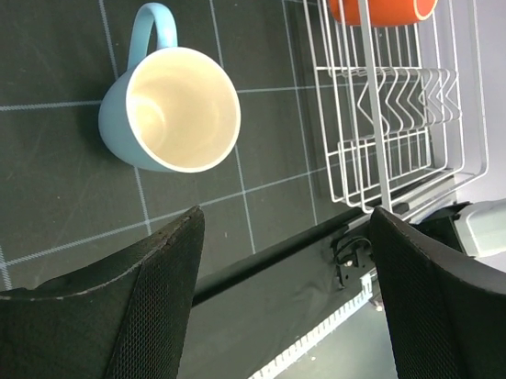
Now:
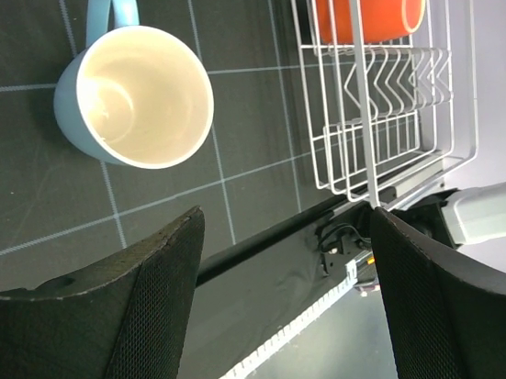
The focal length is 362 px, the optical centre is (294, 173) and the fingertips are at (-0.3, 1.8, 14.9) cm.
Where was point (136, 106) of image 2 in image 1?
[171, 118]
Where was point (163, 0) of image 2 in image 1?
[192, 27]
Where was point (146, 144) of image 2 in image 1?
[179, 150]
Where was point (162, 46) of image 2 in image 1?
[196, 65]
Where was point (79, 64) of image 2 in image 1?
[127, 81]
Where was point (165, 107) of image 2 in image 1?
[196, 119]
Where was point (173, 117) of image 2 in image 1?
[203, 127]
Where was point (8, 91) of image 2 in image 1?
[59, 107]
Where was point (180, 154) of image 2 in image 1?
[209, 160]
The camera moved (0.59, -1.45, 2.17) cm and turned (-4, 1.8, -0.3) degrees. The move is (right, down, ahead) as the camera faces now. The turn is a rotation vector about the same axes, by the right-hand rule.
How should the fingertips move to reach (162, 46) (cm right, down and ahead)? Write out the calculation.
Same point in image 1: (196, 65)
Lens distortion: small
Corrected for the turn = (196, 65) rotated by (4, -1.8, 0.3) degrees = (182, 35)
Parallax in x = 182 - 162 = 20 px
Pixels from centre = 182 - 294 = -112 px
Depth = (focal length × move right - pixels from centre × move ahead) / parallax = (362 × 0.59 - (-112) × 2.17) / 20 = (213.58 - (-243.04)) / 20 = 456.62 / 20 = 22.8 cm
Right of the camera ≈ -8.5 cm
Down from the camera ≈ -8.1 cm
Offset = (right, down, depth) - fingertips = (-8.5, -8.1, 22.8) - (-0.3, 1.8, 14.9) = (-8.2, -9.9, 7.9) cm
If I closed now, would that point be between the fingertips? no
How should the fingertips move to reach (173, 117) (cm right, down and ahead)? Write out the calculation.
Same point in image 1: (203, 127)
Lens distortion: small
Corrected for the turn = (203, 127) rotated by (4, -1.8, 0.3) degrees = (190, 100)
Parallax in x = 190 - 173 = 17 px
Pixels from centre = 190 - 294 = -104 px
Depth = (focal length × move right - pixels from centre × move ahead) / parallax = (362 × 0.59 - (-104) × 2.17) / 17 = (213.58 - (-225.68)) / 17 = 439.26 / 17 = 25.8 cm
Right of the camera ≈ -8.8 cm
Down from the camera ≈ -4.1 cm
Offset = (right, down, depth) - fingertips = (-8.8, -4.1, 25.8) - (-0.3, 1.8, 14.9) = (-8.5, -5.9, 10.9) cm
If I closed now, would that point be between the fingertips? no
